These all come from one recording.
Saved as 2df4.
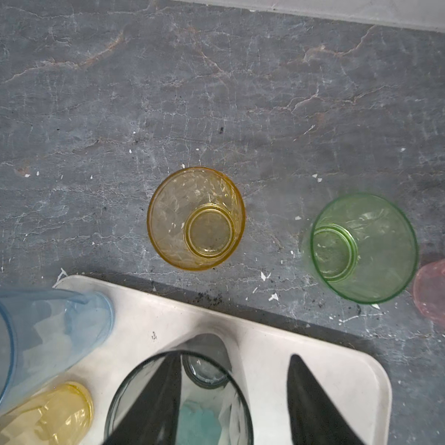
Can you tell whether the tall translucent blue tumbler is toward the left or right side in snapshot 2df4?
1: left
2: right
1

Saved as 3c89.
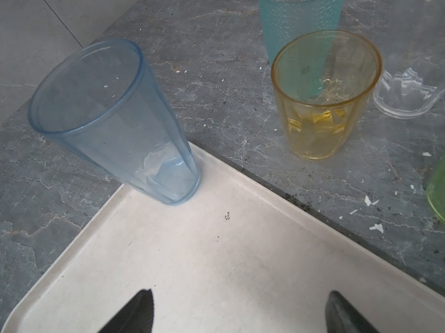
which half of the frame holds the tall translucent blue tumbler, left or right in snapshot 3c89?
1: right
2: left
2

